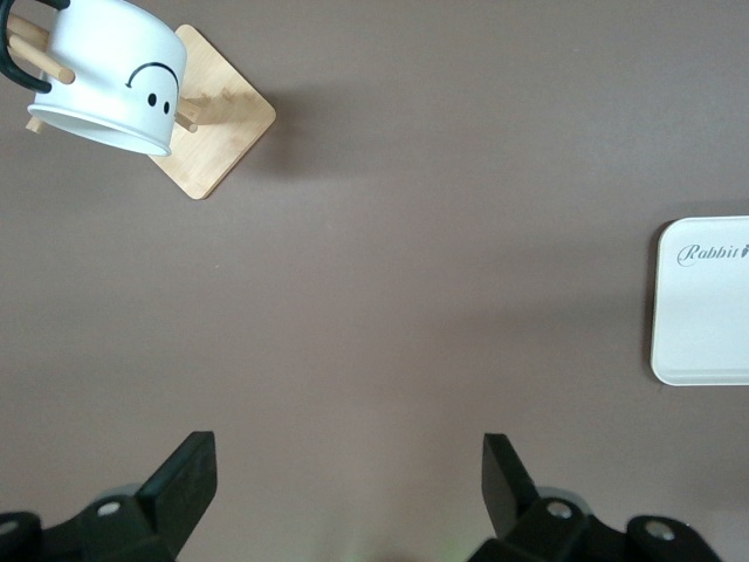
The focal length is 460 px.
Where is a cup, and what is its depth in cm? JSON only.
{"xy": [108, 74], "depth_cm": 31.0}
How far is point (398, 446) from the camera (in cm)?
64.9
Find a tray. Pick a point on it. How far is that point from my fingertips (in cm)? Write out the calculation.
Where the fingertips would meet: pixel (349, 457), depth ≈ 16.4 cm
Tray: pixel (701, 300), depth ≈ 58.6 cm
Forward = object depth − fingertip depth = 58.6 − 16.4 = 42.2 cm
Right of the fingertips ≈ 43.2 cm
Down from the fingertips ≈ -4.3 cm
Straight-line distance = √(forward² + right² + down²) = √(42.2² + 43.2² + (-4.3)²) = 60.5 cm
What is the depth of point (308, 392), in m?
0.645
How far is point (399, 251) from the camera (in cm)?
60.3
